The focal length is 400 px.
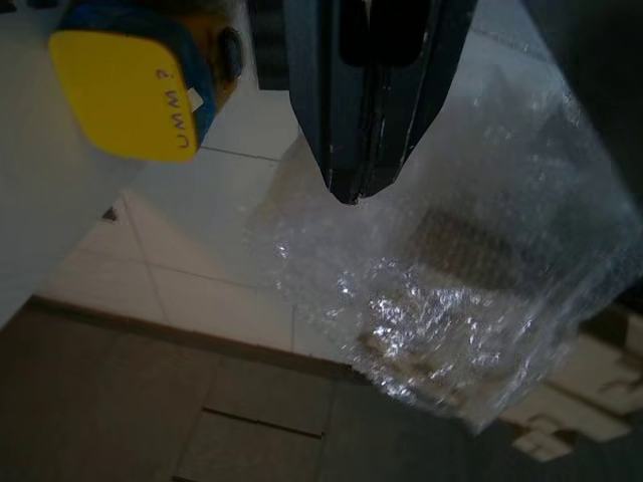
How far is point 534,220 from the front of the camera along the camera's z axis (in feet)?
1.29

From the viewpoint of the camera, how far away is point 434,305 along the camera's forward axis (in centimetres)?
39.8

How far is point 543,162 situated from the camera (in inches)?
15.97

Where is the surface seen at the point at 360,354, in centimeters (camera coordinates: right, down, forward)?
(4.4, 12.4, 46.2)

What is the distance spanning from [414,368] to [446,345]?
49mm

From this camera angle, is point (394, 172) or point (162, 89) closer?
point (394, 172)

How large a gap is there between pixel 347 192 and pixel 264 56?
2.708 ft

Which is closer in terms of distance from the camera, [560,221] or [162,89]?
[560,221]

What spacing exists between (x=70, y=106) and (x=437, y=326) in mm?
682

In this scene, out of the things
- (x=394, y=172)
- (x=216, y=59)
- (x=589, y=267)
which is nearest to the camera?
(x=394, y=172)

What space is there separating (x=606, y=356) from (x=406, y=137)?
46.7 centimetres

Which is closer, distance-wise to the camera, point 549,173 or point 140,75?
point 549,173

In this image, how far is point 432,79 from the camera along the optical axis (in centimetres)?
6.9

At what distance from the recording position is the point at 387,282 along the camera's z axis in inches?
16.15

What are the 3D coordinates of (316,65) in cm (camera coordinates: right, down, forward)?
(-0.1, -3.1, 6.6)

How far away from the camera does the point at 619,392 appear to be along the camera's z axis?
46.1 centimetres

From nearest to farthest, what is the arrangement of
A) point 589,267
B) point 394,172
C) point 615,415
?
point 394,172, point 589,267, point 615,415

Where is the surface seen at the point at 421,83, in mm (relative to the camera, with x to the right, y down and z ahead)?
(17, -29, 68)

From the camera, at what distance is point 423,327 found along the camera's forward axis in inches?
16.30

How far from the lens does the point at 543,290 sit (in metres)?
0.37

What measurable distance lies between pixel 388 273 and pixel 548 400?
0.31 metres

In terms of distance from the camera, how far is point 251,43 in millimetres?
807

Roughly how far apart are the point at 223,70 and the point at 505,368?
0.70 m
